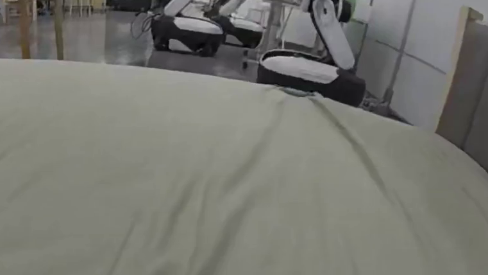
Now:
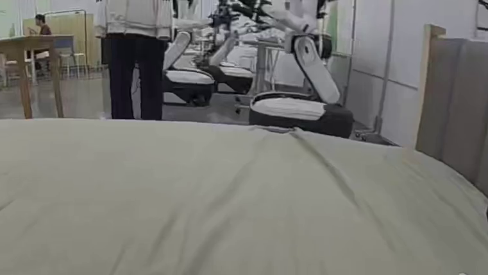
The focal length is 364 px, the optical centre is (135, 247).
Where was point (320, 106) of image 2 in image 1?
[333, 70]
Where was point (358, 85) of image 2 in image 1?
[371, 53]
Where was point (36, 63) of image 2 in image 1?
[38, 1]
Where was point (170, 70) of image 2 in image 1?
[178, 17]
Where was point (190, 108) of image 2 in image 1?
[196, 58]
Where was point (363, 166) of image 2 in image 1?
[388, 147]
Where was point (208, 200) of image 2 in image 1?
[226, 171]
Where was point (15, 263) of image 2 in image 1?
[2, 239]
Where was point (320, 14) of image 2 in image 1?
out of view
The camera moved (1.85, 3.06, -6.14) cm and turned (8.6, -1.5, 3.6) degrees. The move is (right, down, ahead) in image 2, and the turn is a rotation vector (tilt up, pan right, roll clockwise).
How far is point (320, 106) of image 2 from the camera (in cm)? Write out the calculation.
Match in image 1: (333, 70)
Lens distortion: too large to triangulate
Depth ≈ 207.1 cm
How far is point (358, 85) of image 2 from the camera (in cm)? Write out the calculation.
Match in image 1: (371, 53)
Lens distortion: too large to triangulate
Depth ≈ 297.4 cm
